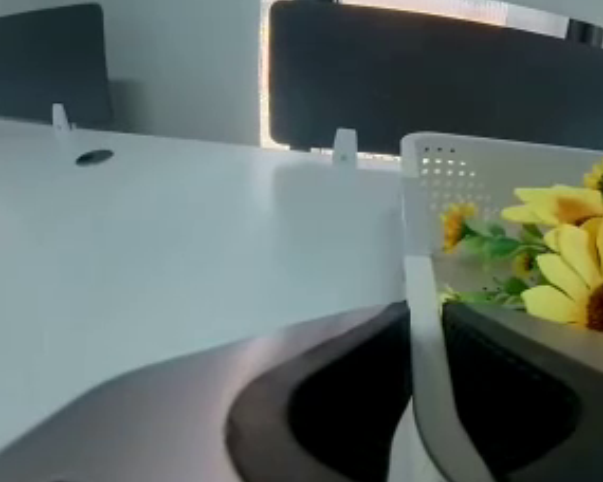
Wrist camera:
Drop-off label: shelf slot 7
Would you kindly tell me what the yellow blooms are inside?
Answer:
They are inside a pale plastic basket.
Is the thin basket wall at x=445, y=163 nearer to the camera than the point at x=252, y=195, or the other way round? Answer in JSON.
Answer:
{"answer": "thin basket wall at x=445, y=163"}
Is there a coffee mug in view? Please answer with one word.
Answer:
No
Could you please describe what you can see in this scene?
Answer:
A gripper is closed around the edge of a pale plastic basket that holds yellow artificial-looking flowers with green leaves. The basket is on a white desk, with dark partition panels standing along the far side. Bright light shows around the edges of one of the panels.
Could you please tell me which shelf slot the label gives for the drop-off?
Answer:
Slot 7
